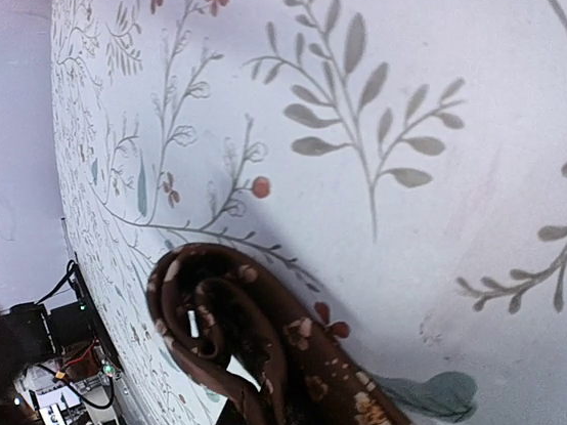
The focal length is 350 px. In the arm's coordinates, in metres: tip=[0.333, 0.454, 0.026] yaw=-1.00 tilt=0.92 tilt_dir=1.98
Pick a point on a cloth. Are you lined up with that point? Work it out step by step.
Cloth: pixel (320, 409)
Where the gripper would land, going straight down: (290, 382)
Offset right in the image ≈ 0.020 m
Offset up in the image ≈ 0.011 m, ignoring height (the point only appears below the landing spot because of the viewpoint)
Image right, in the arm's axes = (cos(yaw), sin(yaw)) = (cos(-1.00), sin(-1.00)) = (0.540, -0.841)
Image up, in the arm's axes = (-sin(yaw), cos(yaw)) = (0.841, 0.540)
Move = offset right × image right + offset up × image up = 0.020 × (0.540, -0.841) + 0.011 × (0.841, 0.540) = (0.020, -0.011) m
Goal = tip + move = (0.333, 0.454) + (0.020, -0.011) = (0.353, 0.443) m
Distance to move = √(0.020² + (-0.011)²) = 0.023 m
Lined up (within 0.02 m)? 0.023 ≥ 0.02, so no
